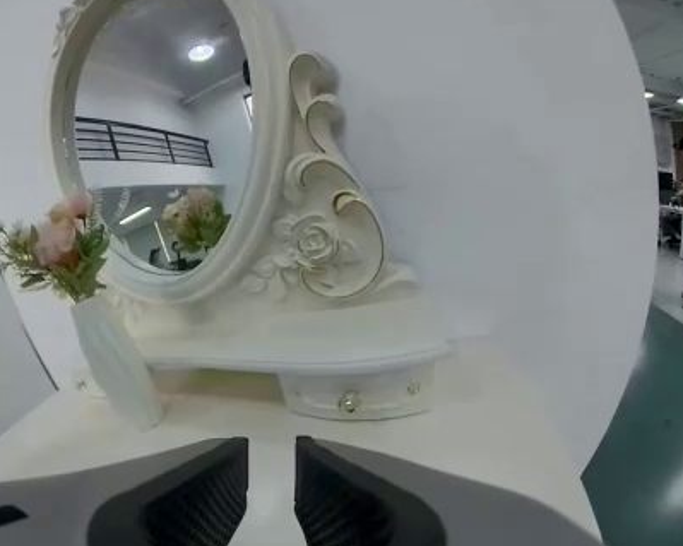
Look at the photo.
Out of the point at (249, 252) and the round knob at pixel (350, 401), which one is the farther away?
the point at (249, 252)
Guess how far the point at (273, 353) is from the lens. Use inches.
10.7 inches
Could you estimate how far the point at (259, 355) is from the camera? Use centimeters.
27.0 centimeters
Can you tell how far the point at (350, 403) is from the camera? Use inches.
10.3 inches
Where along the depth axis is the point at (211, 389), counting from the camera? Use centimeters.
34.9 centimeters
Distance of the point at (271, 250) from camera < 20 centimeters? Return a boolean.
false
